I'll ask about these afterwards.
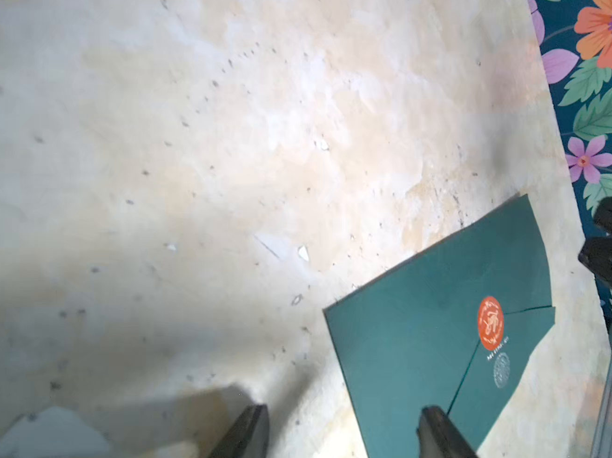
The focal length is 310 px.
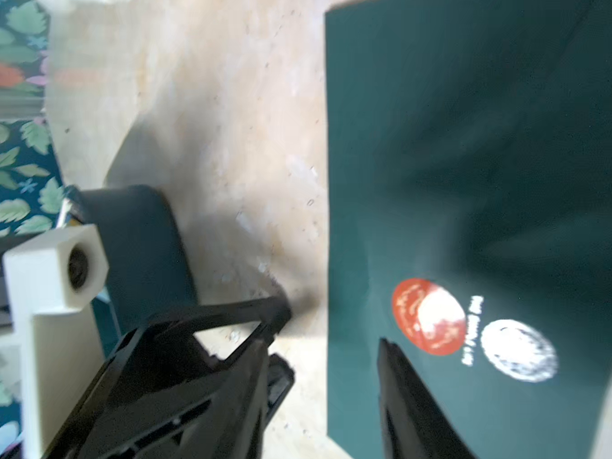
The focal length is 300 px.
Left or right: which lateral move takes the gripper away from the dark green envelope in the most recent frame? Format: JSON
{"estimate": "left"}
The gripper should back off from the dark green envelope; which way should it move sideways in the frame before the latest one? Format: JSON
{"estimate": "left"}
